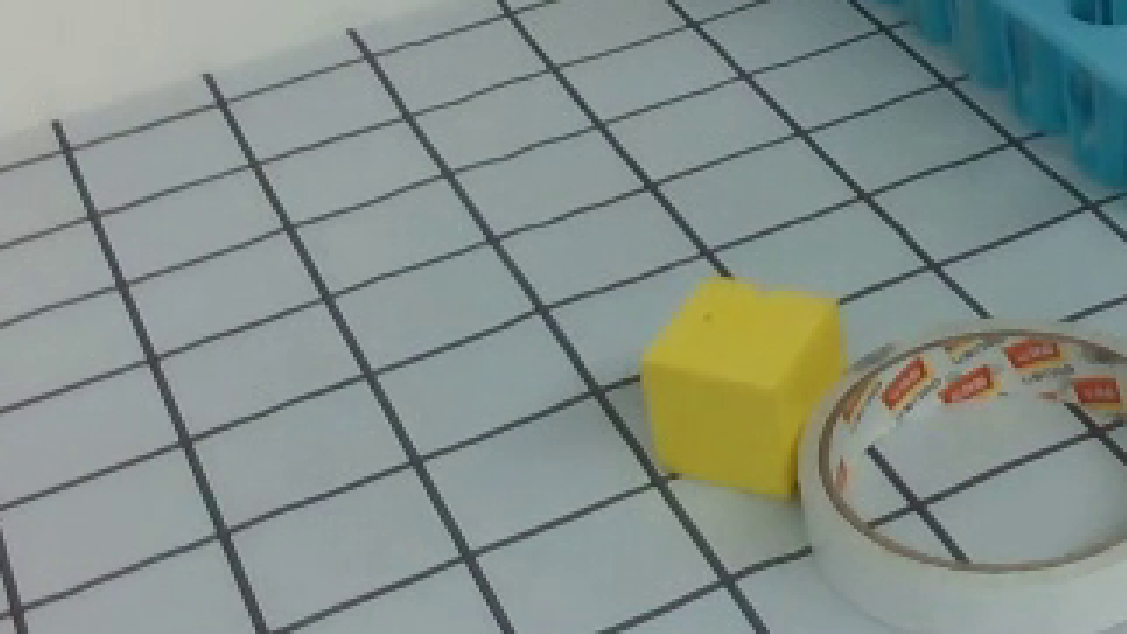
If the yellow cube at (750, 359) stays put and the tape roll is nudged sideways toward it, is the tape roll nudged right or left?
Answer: left
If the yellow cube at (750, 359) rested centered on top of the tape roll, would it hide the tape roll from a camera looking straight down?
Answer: no
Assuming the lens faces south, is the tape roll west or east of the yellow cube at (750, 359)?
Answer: west
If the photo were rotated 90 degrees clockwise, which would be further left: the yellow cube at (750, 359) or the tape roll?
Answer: the tape roll
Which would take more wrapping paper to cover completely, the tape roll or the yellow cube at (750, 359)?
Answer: the tape roll
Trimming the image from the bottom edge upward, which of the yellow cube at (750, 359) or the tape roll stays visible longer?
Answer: the yellow cube
